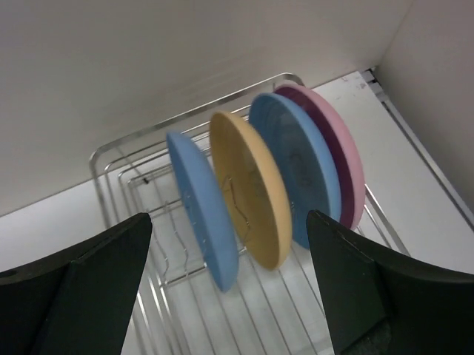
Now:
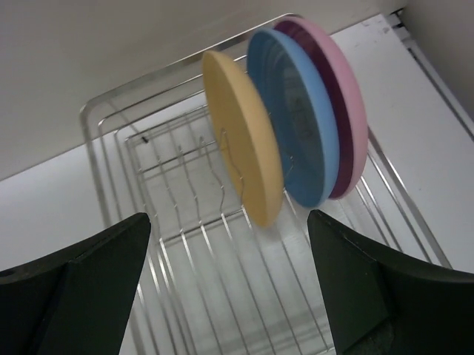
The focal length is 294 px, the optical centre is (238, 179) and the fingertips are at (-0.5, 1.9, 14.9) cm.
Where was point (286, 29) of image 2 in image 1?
[285, 93]
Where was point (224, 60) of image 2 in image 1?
[235, 118]
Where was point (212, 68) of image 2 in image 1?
[221, 124]
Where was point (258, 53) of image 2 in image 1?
[260, 112]
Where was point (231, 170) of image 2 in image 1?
[235, 215]
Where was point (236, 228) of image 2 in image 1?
[239, 268]
